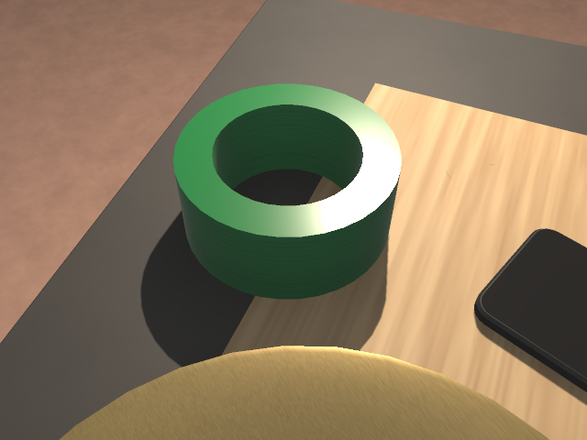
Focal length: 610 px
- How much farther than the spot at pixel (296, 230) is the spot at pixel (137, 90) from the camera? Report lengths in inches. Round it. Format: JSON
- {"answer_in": 51}
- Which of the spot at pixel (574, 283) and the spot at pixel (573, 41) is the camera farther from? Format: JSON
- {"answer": "spot at pixel (573, 41)"}
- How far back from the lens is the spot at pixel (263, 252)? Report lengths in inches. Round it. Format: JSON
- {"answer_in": 11}
